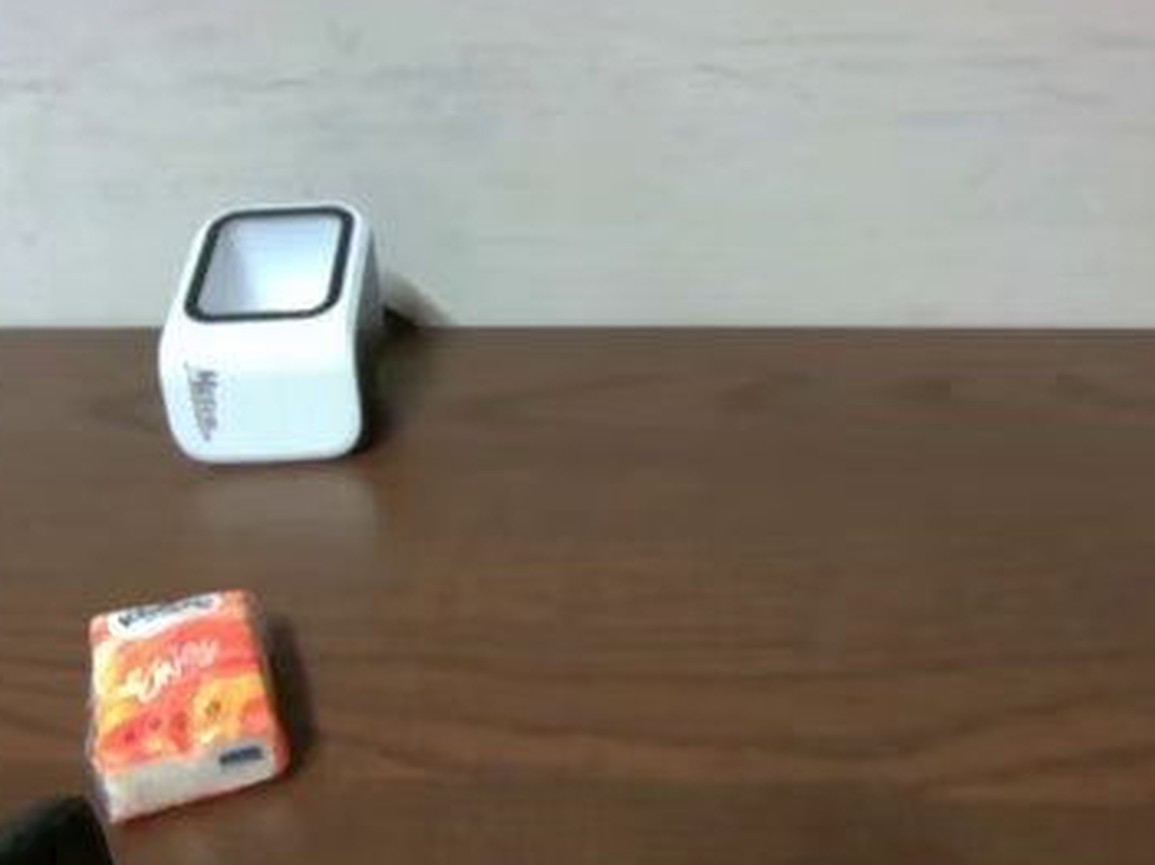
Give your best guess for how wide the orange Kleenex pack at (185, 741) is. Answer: around 5.0 centimeters
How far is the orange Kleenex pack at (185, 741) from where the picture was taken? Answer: around 30.8 centimeters
